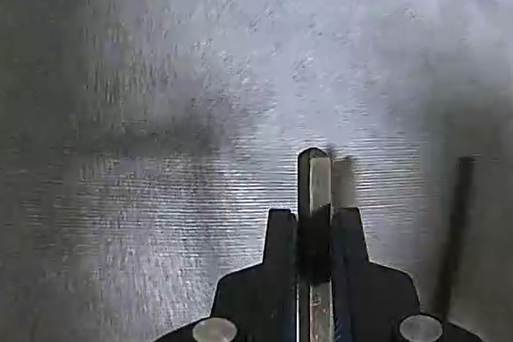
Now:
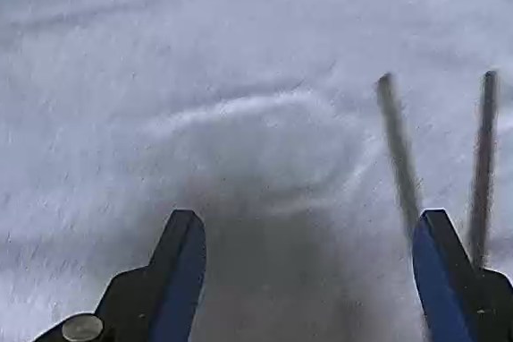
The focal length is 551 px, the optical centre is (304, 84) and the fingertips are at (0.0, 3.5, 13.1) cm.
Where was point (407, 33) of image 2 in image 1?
[370, 68]
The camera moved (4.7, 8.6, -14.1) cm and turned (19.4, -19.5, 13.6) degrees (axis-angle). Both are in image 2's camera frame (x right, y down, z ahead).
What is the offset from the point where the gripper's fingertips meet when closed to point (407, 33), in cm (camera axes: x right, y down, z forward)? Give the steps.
Same point in image 1: (370, 68)
Lens distortion: small
Without the rotation = (370, 68) rotated by (-19.4, 19.5, -13.6) degrees = (603, 226)
Shift in x = 603 - 407 = 196 px
Pixels from centre = 603 - 304 = 299 px
Depth = (focal length * move right - pixels from centre * move ahead) / shift = (551 * 4.7 - 299 * (-14.1)) / 196 = (2589.7 - (-4215.9)) / 196 = 6805.6 / 196 = 34.7 cm
Right of the camera = (x - centre x) * depth / focal length = (407 - 304) * 34.7 / 551 = 6.5 cm
Down from the camera = (y - centre y) * depth / focal length = (33 - 84) * 34.7 / 551 = -3.2 cm
Offset = (right, down, depth) - fingertips = (6.5, -3.2, 34.7) - (0.0, 3.5, 13.1) = (6.5, -6.7, 21.6) cm
If I closed now, would that point be between the fingertips? no
